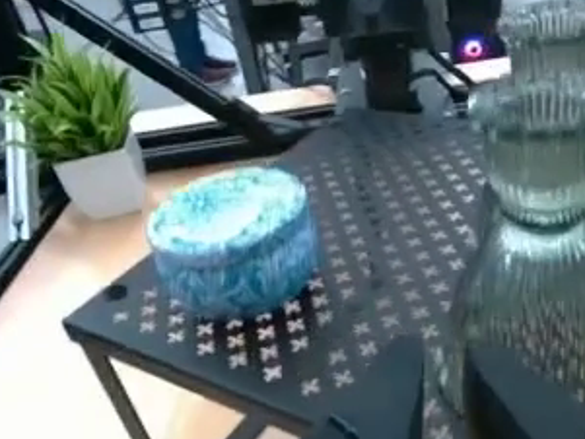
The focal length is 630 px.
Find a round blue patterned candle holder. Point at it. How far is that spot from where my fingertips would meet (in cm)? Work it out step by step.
Where the fingertips would meet: at (450, 371), depth ≈ 10.9 cm
Round blue patterned candle holder: at (232, 230), depth ≈ 22.0 cm
Ahead = object depth - fingertip depth = 22.0 - 10.9 = 11.1 cm
Right of the fingertips ≈ -6.5 cm
Down from the fingertips ≈ -3.0 cm
Distance = √(ahead² + right² + down²) = √(11.1² + (-6.5)² + (-3.0)²) = 13.2 cm
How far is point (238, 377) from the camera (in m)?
0.217
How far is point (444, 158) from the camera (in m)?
0.328
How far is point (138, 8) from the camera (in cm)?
185.1
